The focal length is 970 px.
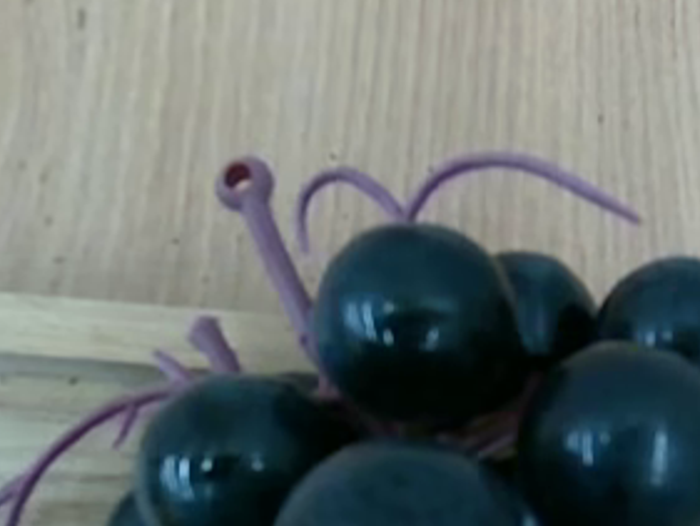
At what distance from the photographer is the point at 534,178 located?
6.02 inches

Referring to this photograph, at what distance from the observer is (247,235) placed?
152mm

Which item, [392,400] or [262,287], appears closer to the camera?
[392,400]

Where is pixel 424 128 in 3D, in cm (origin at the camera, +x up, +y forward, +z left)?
(2.1, 15.6, -1.2)

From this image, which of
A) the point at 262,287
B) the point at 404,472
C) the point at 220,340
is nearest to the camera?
the point at 404,472

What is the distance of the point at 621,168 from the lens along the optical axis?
6.01 inches

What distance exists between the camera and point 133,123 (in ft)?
0.519

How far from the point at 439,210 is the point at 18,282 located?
64 mm

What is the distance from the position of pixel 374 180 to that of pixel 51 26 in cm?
5.6

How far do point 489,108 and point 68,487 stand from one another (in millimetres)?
85

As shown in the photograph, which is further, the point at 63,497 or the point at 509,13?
the point at 509,13

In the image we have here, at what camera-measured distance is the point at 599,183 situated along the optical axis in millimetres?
152

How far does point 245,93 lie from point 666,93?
0.221 feet

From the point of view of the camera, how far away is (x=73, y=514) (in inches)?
5.17

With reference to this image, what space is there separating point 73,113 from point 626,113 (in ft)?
0.284

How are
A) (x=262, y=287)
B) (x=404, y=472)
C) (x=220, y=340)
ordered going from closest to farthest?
(x=404, y=472) → (x=220, y=340) → (x=262, y=287)

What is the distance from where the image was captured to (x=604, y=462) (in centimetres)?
8.1

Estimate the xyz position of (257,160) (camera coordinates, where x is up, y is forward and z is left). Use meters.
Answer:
(0.015, 0.153, 0.013)

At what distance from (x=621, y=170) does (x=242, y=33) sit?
6.4cm

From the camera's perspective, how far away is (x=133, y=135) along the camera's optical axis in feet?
0.517

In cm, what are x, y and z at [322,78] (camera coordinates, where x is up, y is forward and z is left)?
(2.9, 15.9, 0.4)

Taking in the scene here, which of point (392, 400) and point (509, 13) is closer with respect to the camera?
point (392, 400)

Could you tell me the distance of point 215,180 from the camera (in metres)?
0.154
